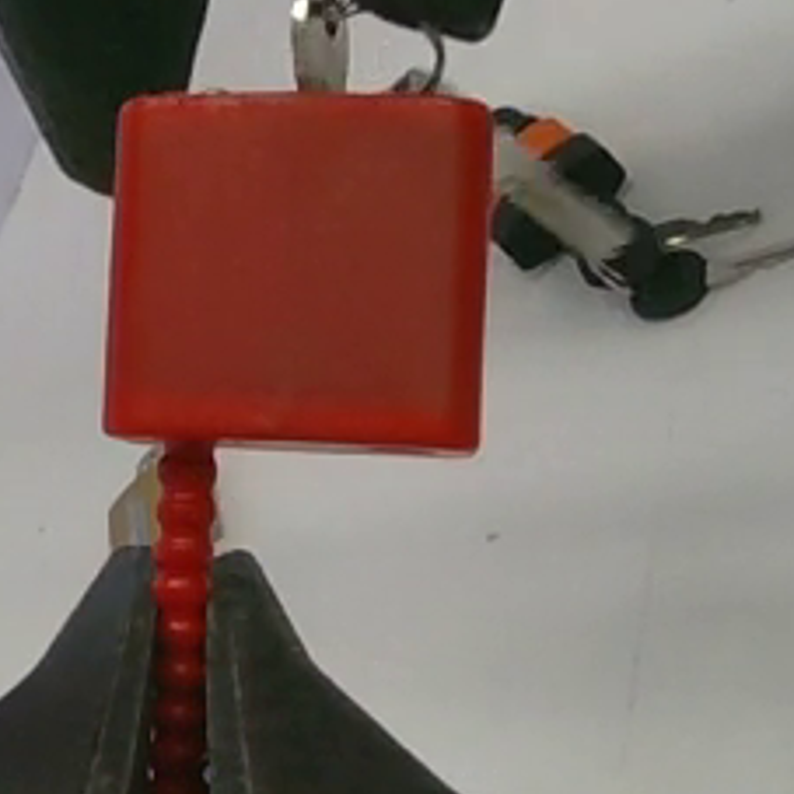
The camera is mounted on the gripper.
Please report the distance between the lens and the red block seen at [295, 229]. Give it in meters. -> 0.111
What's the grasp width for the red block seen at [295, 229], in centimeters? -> 3.1
